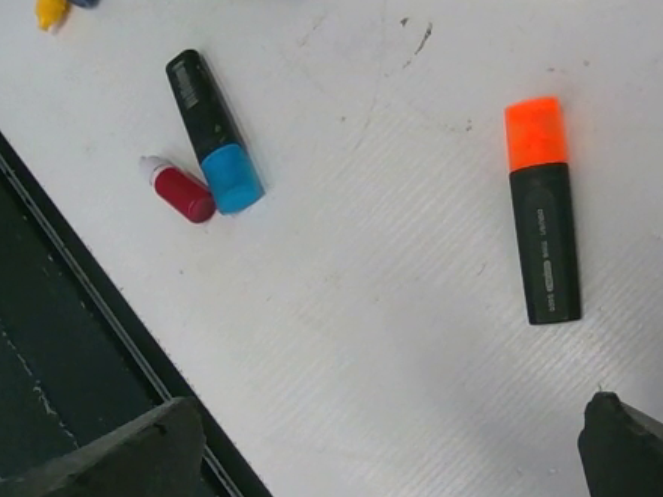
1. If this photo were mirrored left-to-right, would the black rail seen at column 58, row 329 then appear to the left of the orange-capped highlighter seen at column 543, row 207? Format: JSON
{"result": "no"}
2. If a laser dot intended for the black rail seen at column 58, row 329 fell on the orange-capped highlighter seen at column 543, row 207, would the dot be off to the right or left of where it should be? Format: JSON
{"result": "right"}
